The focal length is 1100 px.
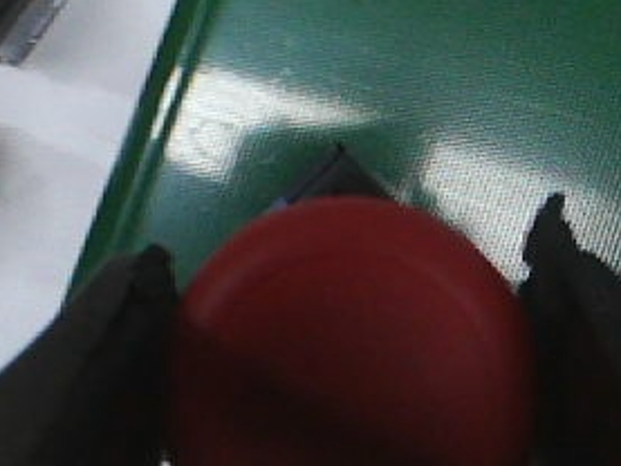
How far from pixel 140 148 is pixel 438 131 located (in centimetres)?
6.2

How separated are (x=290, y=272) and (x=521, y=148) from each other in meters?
0.125

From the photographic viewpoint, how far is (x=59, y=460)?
8.4 centimetres

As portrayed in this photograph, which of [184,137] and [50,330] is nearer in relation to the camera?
[50,330]

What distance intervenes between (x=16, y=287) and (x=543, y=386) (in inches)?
8.21

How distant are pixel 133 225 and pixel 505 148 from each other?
0.078 m

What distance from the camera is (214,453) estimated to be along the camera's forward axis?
11.3 cm

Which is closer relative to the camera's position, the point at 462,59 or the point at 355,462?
the point at 355,462

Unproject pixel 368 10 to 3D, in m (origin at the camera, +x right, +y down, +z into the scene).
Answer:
(0.012, -0.046, 0.225)

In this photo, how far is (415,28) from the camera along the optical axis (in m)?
0.225

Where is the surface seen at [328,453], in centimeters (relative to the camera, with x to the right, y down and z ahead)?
(0.2, 2.1, 11.2)

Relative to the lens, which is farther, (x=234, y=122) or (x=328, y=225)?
(x=234, y=122)

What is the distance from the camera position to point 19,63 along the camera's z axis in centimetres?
29.5

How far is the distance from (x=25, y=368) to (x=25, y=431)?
0.040 ft

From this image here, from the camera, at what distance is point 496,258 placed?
0.741 ft

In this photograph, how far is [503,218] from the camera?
0.226 meters

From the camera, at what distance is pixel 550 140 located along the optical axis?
8.84 inches

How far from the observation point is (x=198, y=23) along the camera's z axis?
0.228m

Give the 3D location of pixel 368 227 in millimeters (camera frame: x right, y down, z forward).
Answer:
(6, -1, 112)

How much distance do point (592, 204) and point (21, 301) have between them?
15.6 centimetres

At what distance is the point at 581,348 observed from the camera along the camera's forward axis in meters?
0.105
